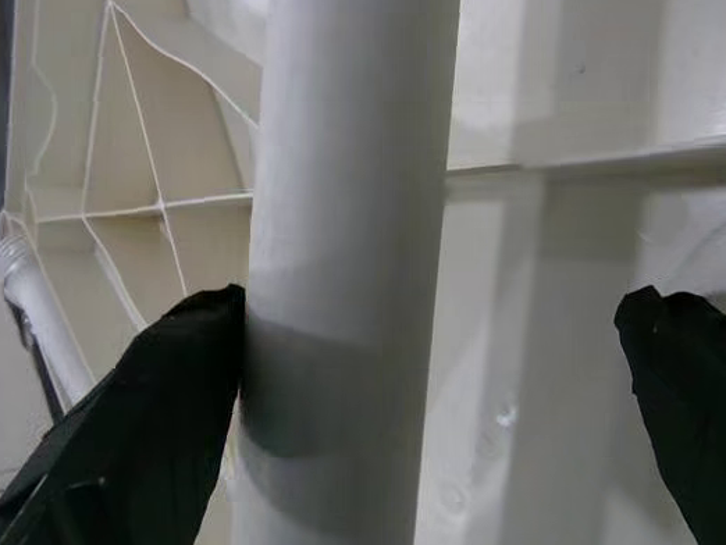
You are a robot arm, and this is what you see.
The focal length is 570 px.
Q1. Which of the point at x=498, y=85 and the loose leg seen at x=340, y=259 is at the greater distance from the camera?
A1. the point at x=498, y=85

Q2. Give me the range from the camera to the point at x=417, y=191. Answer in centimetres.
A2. approx. 8.3 centimetres

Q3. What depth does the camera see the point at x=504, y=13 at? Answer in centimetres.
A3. approx. 13.2 centimetres

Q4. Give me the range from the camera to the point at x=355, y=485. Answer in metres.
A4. approx. 0.084 metres

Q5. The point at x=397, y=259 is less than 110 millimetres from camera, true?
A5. yes

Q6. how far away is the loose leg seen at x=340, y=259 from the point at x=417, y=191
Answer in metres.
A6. approx. 0.015 metres

